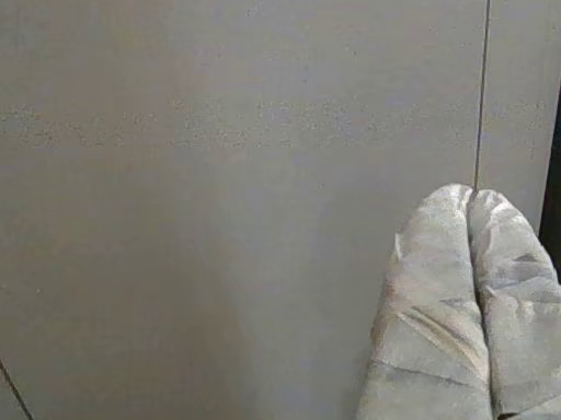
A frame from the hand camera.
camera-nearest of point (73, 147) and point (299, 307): point (73, 147)
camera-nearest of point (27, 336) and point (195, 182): point (195, 182)
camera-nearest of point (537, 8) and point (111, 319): point (537, 8)
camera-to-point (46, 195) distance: 58.8 cm
